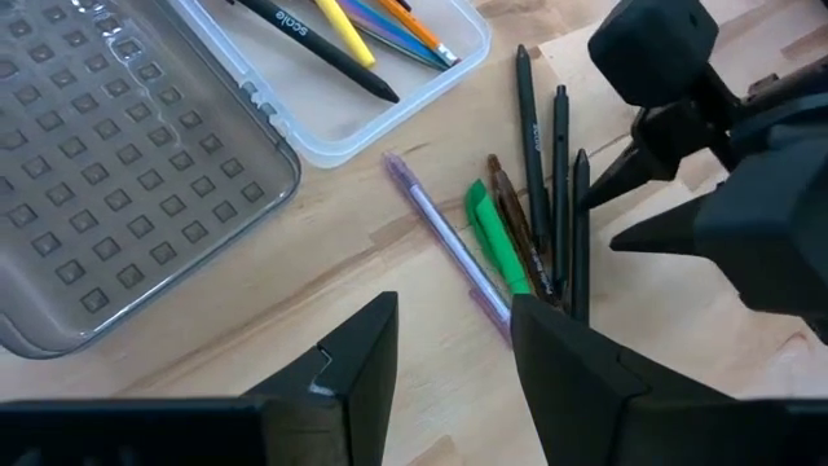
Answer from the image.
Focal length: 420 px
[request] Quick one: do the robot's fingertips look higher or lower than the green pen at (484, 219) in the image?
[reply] lower
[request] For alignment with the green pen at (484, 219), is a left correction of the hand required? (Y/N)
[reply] N
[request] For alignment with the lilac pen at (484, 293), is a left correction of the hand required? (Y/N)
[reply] N
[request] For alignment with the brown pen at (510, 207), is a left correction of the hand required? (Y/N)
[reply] N
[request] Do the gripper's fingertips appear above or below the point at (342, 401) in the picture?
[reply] above
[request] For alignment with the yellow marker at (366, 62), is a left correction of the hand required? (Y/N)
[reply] Y
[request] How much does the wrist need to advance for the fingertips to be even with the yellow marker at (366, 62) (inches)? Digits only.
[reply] 6.7
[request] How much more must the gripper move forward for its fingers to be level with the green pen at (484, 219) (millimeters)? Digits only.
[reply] 134
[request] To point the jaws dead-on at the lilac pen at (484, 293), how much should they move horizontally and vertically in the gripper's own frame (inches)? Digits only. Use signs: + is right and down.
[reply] [1.1, 2.1]
